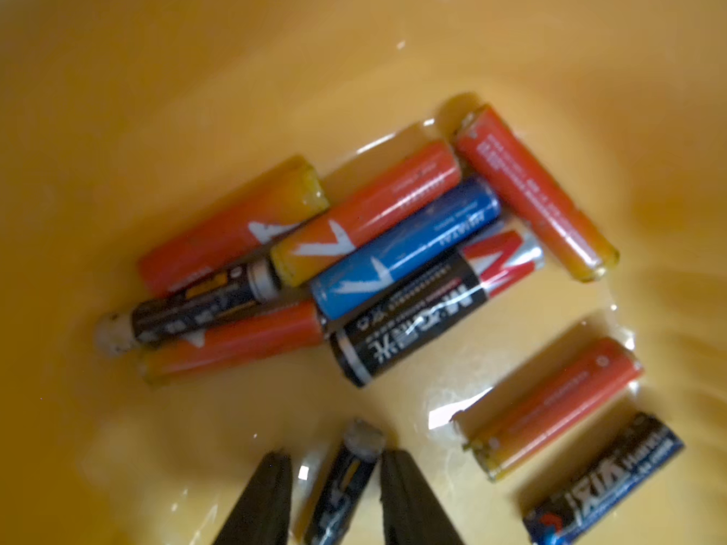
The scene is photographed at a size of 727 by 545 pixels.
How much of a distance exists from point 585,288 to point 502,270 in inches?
0.92

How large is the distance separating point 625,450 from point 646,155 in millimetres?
63

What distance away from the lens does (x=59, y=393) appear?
3.32 inches

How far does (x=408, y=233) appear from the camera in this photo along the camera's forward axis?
0.255 feet

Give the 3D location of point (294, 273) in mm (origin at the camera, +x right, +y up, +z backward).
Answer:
(-15, 0, -78)

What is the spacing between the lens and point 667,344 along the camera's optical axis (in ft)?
0.283

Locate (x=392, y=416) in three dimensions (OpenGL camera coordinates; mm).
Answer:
(7, -33, -90)

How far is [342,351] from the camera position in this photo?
0.080 m

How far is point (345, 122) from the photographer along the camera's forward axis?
2.92 inches

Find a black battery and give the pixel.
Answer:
(334, 502)

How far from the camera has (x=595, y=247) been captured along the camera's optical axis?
0.079m

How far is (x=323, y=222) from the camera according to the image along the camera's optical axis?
7.7 centimetres

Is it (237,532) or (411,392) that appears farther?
(411,392)

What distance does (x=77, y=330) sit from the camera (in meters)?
0.083

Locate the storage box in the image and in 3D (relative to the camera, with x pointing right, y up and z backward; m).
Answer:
(75, 168), at (-0.060, 0.020, -0.073)

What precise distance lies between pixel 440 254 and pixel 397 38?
4.1cm

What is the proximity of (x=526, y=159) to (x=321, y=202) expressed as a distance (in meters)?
0.043
